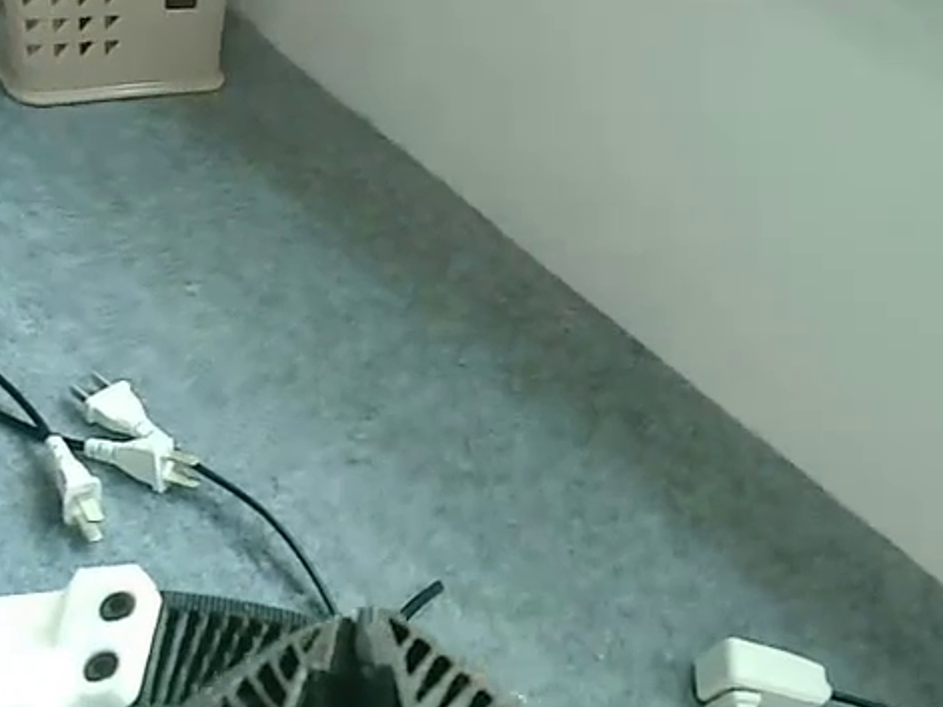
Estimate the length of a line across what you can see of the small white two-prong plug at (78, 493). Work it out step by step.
Real span ~ 3.9 cm
Edge pixels: (67, 446), (91, 541)
Span in pixels = sqrt((91 - 67)**2 + (541 - 446)**2) = 98 px
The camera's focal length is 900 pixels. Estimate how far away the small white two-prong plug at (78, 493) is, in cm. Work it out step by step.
Depth = focal length * real span / span in pixels = 900 * 3.9 / 98 = 35.8 cm
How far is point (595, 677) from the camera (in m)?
0.357
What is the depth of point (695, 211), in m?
0.494
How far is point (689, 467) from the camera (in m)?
0.432
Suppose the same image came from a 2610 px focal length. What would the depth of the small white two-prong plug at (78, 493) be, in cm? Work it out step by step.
Depth = focal length * real span / span in pixels = 2610 * 3.9 / 98 = 103.9 cm
